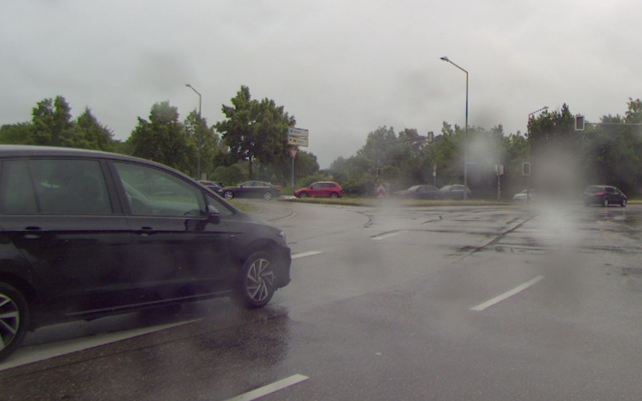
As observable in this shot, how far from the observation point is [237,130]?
2444 inches

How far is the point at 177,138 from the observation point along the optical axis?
6520 cm

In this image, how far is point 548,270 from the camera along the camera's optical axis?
9.61 m

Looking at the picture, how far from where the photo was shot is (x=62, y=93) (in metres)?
67.8

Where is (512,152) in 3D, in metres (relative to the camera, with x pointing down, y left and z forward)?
(-5.07, -21.27, 68.24)

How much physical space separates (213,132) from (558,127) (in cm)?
3976

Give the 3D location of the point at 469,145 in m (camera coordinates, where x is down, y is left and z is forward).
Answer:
(-5.77, -16.13, 67.46)

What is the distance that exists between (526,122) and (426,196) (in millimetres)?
37625

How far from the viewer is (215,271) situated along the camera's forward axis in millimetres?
6490

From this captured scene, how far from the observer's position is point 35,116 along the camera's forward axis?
63806 millimetres

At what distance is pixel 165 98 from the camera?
65.7 metres

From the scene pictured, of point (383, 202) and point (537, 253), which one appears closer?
point (537, 253)

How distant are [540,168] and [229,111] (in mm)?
38230

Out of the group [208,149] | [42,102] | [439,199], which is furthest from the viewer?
[208,149]

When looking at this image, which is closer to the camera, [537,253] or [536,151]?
[537,253]

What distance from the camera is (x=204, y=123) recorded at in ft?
245

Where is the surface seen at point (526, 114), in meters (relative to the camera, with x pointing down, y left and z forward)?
(-9.75, -24.18, 72.05)

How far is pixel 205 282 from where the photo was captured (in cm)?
634

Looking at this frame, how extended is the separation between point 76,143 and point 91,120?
9.06 m

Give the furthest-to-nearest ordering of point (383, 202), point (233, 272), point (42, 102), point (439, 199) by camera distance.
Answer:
point (42, 102) > point (439, 199) > point (383, 202) > point (233, 272)

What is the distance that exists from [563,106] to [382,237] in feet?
148

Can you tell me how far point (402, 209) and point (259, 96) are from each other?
30398 millimetres
